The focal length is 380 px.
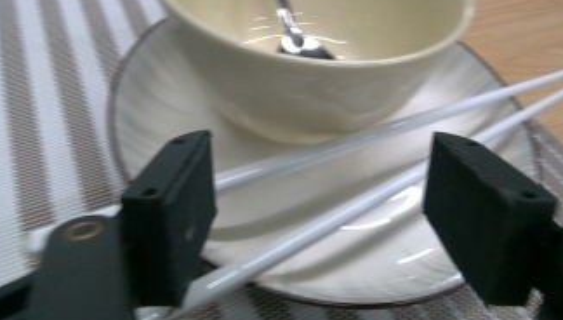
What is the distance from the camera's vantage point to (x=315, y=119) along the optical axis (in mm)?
134

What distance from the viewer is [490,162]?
8.2 centimetres

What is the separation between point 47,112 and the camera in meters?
0.183

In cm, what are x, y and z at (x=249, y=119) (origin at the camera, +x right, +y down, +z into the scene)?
(-1.2, -1.5, 14.5)

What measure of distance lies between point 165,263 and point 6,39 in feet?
0.674

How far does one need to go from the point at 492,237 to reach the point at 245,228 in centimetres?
9.5

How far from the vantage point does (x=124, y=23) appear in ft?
0.757

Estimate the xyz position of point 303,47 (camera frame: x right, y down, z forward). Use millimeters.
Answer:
(10, -50, 168)

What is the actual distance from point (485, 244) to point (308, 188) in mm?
94

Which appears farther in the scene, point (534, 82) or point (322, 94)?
point (534, 82)

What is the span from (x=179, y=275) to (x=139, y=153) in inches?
3.11

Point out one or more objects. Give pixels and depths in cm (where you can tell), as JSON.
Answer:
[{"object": "plate", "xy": [165, 94], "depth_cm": 17.7}, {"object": "chopsticks", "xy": [381, 136]}]

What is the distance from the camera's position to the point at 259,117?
139 millimetres

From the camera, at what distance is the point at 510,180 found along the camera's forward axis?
0.243ft

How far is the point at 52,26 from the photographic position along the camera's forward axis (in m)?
0.222

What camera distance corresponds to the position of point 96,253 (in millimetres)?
67

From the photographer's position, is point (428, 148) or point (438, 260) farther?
point (428, 148)

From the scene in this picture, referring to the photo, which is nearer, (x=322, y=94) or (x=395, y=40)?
(x=322, y=94)
